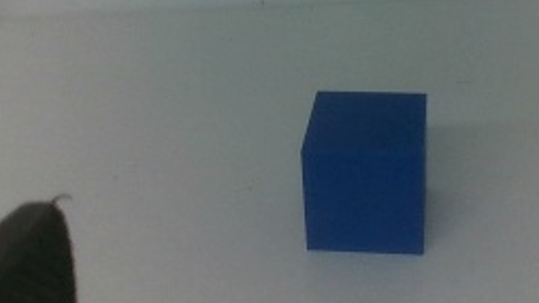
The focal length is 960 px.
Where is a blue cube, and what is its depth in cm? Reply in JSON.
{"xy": [367, 171], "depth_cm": 39.5}
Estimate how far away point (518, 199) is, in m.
0.443
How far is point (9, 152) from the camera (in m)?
0.498
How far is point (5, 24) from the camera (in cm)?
63.7
